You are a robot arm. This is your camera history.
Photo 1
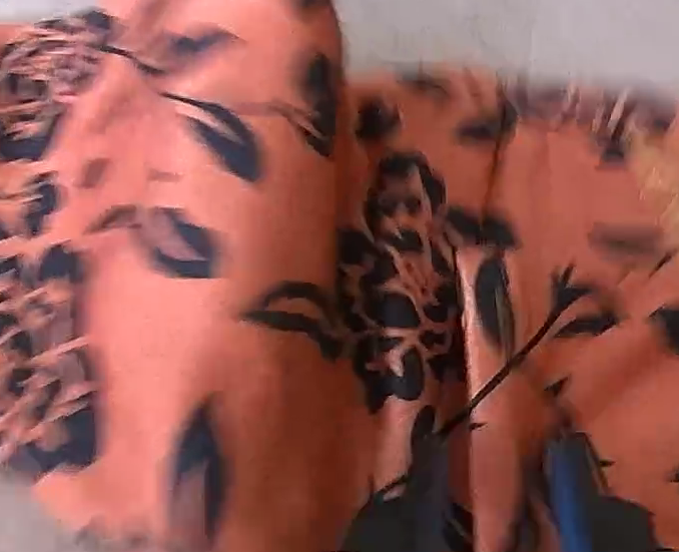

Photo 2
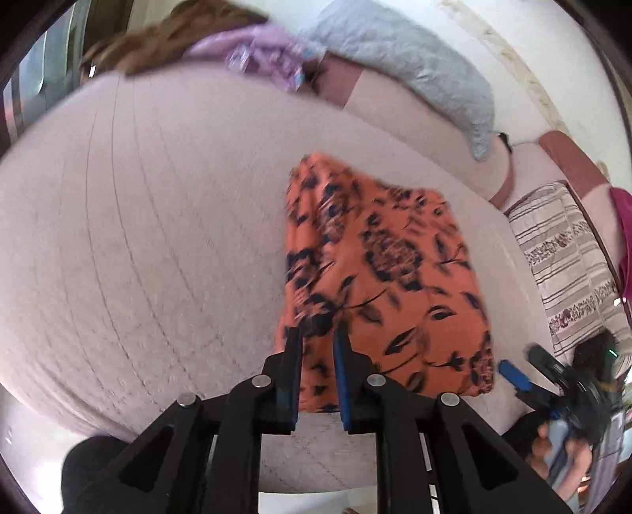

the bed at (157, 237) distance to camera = 175mm.
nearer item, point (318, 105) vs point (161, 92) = Point (161, 92).
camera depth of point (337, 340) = 108mm.
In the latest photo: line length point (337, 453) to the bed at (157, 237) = 225mm.
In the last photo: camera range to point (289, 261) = 179mm.
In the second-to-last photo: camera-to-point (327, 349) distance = 152mm.
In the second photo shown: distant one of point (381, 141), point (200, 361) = Point (381, 141).
